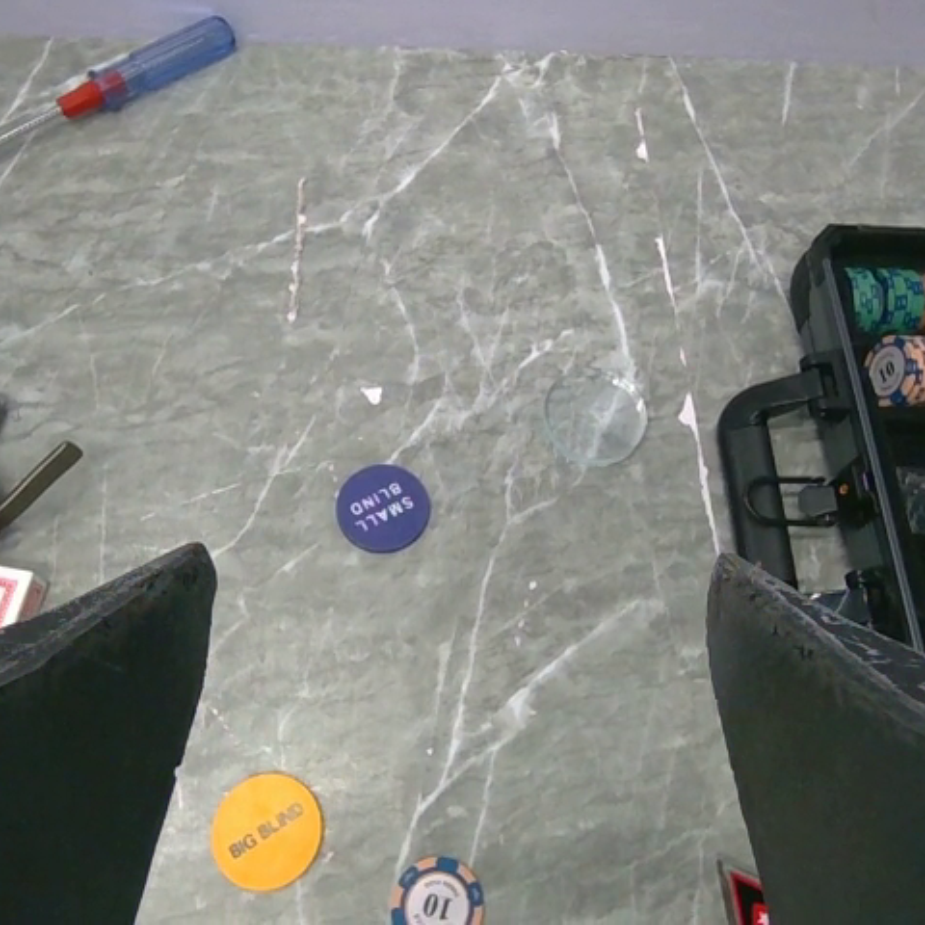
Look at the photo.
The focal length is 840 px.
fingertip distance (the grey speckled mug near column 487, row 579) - not in view
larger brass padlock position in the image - no larger brass padlock visible
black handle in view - true
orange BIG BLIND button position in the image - column 264, row 829
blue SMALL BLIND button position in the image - column 384, row 509
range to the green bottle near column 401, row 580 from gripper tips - can't see any green bottle
